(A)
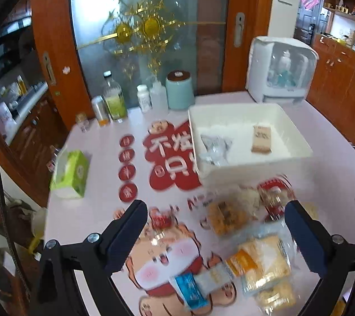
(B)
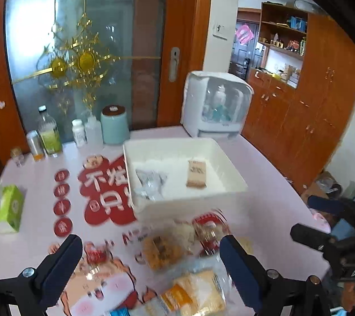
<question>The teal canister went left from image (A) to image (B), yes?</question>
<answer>Yes.</answer>
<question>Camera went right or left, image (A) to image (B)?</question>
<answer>Right.</answer>
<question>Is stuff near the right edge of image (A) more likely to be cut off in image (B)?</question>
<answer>No.</answer>
